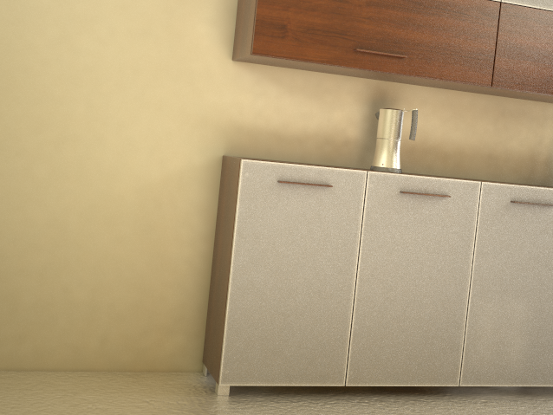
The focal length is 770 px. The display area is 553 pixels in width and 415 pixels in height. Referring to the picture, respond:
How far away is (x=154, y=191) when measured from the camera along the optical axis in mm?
3470

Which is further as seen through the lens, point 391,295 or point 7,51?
point 391,295

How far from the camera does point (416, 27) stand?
3.39 meters

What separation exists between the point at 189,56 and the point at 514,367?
6.99ft

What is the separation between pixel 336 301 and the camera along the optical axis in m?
3.42

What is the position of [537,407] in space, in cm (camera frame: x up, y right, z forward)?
(-93, 121, 362)

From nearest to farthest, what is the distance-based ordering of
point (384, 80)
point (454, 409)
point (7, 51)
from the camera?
point (7, 51) → point (454, 409) → point (384, 80)

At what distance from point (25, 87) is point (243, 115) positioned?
0.97m

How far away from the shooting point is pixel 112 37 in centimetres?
334

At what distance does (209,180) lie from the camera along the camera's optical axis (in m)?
3.54

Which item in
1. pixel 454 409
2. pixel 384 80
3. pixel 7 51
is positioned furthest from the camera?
pixel 384 80

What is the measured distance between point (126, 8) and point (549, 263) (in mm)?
2320

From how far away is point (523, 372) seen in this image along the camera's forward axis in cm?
375

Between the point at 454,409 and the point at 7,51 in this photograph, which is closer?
the point at 7,51

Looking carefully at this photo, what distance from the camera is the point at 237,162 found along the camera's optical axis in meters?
3.27

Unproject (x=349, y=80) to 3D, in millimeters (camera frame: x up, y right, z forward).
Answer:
(616, 354, 3690)

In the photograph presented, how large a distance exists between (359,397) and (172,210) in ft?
3.91

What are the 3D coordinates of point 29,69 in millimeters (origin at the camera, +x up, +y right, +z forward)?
(588, -1056, 3254)

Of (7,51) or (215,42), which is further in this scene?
(215,42)

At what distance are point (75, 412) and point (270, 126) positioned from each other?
151cm

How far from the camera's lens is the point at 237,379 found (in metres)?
3.32

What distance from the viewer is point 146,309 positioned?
11.5ft

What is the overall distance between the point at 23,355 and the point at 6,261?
422mm
